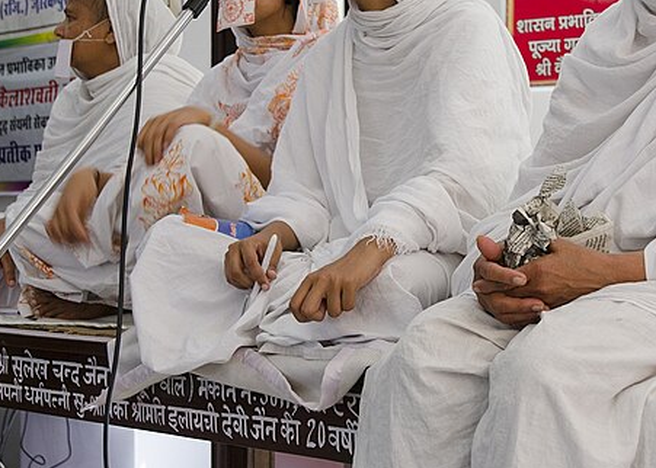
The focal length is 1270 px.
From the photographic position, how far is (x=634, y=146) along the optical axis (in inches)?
80.4

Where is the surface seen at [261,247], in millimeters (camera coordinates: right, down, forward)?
(-134, 27, 2558)

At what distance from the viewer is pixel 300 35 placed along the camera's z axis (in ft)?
11.2

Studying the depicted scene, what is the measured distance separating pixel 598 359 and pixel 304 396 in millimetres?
777

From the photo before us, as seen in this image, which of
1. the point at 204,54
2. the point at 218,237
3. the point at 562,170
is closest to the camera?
the point at 562,170

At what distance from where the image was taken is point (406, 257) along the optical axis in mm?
2360

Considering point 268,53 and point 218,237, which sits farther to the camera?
point 268,53

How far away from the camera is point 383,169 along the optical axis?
2.76 m

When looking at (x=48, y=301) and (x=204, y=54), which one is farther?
(x=204, y=54)

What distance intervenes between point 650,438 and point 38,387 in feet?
5.46

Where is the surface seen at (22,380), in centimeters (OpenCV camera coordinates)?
(-70, 34, 299)

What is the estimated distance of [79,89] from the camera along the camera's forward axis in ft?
12.5

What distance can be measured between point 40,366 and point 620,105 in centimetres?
150

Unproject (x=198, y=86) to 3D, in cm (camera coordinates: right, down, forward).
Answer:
(-37, -42, 360)

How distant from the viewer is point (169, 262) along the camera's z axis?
104 inches

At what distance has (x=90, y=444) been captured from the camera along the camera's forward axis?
4.94 metres

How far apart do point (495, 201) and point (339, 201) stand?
0.38 m

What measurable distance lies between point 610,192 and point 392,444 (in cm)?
54

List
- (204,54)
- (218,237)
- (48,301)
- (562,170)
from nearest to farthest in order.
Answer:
(562,170) → (218,237) → (48,301) → (204,54)

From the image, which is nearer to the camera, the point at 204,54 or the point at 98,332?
the point at 98,332

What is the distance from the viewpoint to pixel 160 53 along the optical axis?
2.12 metres

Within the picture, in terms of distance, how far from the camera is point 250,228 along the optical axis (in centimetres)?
278

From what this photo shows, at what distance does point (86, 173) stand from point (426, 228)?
1.30 metres
